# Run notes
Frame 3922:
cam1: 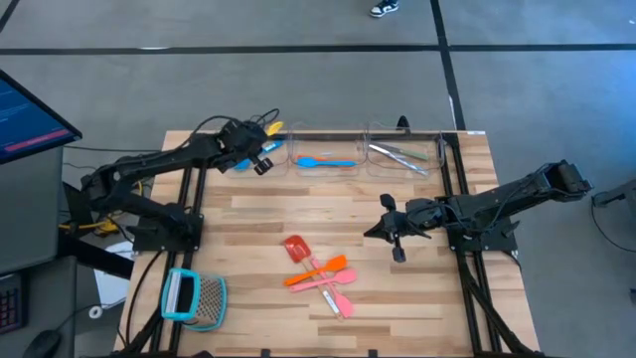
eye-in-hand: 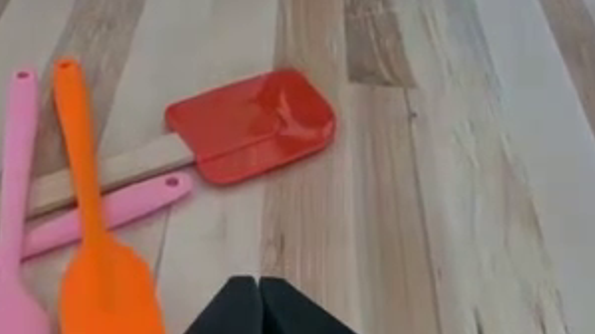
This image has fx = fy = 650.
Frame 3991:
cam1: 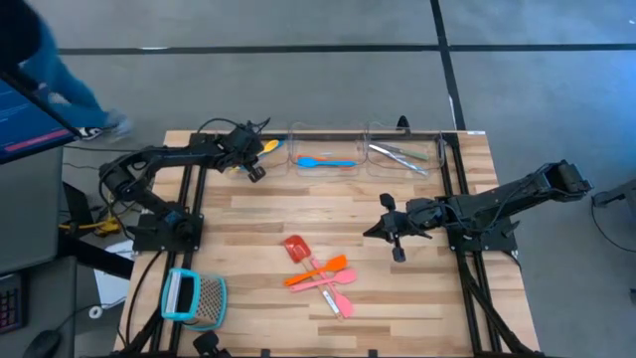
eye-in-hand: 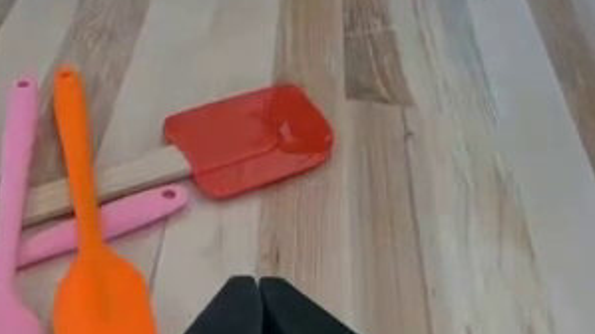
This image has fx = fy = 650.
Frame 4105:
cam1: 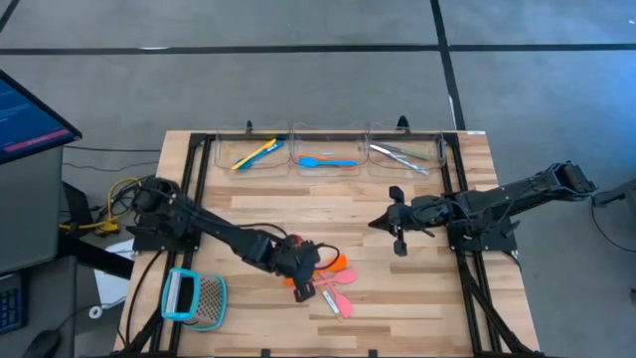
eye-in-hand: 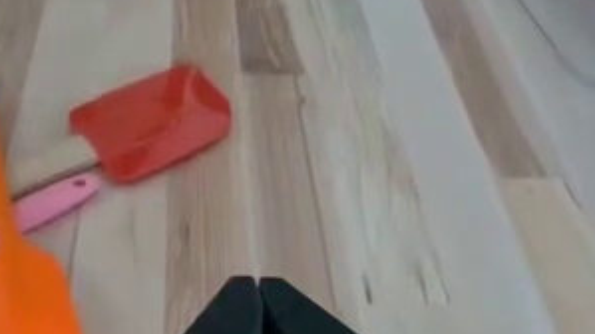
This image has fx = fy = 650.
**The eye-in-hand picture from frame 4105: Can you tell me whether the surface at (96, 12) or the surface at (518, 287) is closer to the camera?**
The surface at (518, 287)

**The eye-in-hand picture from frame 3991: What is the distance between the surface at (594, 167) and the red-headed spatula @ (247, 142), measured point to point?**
About 7.4 inches

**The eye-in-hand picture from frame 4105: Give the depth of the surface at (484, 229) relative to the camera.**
About 13.5 inches

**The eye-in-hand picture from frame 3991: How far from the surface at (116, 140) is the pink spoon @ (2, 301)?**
About 4.5 inches

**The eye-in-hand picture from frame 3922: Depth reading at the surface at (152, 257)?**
About 11.2 inches

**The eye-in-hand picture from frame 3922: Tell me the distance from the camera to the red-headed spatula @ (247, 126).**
About 13.4 inches

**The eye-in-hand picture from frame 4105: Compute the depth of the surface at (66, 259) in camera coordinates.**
About 11.5 inches

